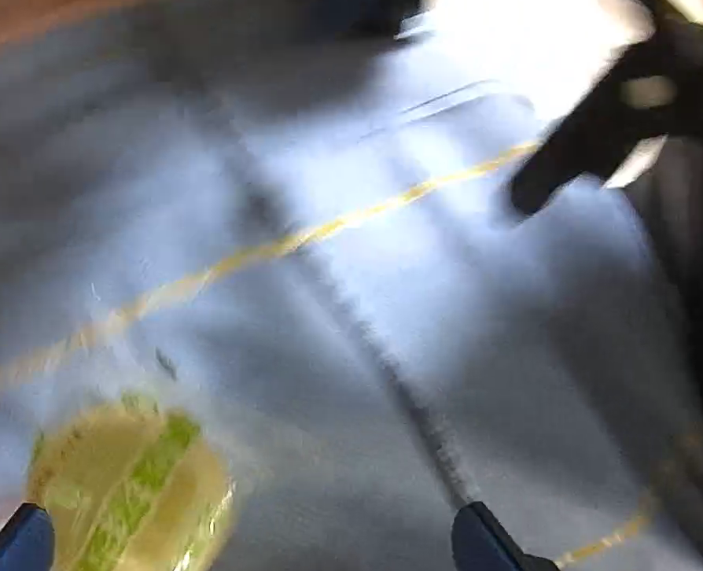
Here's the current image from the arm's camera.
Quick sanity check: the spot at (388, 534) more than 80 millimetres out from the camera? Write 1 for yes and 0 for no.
1
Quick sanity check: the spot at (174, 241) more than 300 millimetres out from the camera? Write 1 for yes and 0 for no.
0
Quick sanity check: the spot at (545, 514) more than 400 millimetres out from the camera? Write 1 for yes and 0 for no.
0
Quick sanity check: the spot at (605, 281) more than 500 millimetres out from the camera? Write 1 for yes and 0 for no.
0
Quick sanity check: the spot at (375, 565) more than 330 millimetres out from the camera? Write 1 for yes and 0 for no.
0
